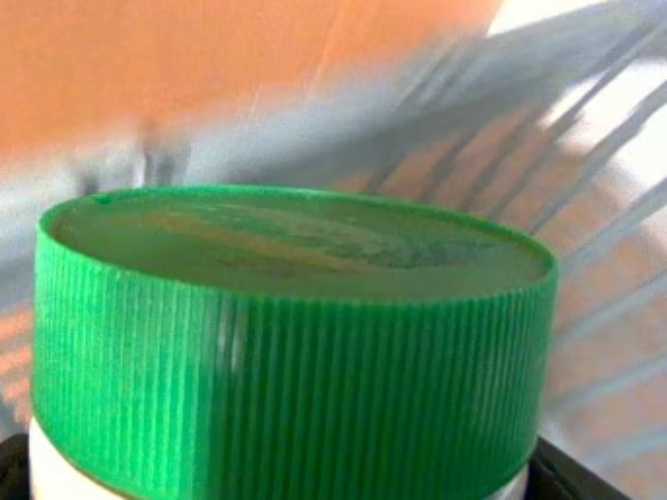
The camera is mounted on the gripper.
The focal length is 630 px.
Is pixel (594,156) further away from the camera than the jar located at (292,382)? Yes.
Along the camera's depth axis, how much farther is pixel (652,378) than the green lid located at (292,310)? By about 294 mm.
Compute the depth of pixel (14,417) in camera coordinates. Approximately 223 mm.
